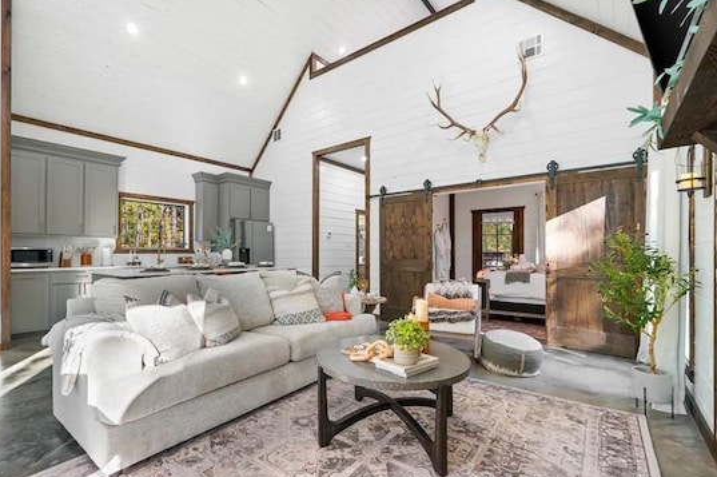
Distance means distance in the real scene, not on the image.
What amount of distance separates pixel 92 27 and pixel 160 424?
5.44 m

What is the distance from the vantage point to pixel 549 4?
15.5 feet

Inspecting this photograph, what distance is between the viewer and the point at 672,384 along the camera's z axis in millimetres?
2780

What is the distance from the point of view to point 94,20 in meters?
4.77

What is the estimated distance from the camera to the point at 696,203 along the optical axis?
2877 mm

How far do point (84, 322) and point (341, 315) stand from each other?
214 cm

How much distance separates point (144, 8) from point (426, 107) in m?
4.21

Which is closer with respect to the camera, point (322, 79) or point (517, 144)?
point (517, 144)

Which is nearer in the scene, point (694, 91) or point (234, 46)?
point (694, 91)

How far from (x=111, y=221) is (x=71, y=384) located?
178 inches

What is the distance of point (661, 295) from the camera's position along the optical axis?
9.43 feet

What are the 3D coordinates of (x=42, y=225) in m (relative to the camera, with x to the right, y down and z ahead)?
(-4.50, -0.19, 4.88)

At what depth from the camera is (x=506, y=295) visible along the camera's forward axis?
625 cm

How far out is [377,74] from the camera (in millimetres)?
6326

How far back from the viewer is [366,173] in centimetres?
632

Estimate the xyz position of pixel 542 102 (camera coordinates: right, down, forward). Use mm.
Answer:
(2259, -1676, 4800)

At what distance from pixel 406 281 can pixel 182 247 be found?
4365mm

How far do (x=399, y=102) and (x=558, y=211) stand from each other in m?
2.91

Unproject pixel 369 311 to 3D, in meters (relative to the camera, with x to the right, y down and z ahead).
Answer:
(0.16, 1.24, 6.11)

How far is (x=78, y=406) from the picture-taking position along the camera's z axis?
199 centimetres

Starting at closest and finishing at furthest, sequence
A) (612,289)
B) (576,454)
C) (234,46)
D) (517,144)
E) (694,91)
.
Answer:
1. (694,91)
2. (576,454)
3. (612,289)
4. (517,144)
5. (234,46)

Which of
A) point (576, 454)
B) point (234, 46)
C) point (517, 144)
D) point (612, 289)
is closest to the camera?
point (576, 454)

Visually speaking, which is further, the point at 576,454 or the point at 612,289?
the point at 612,289
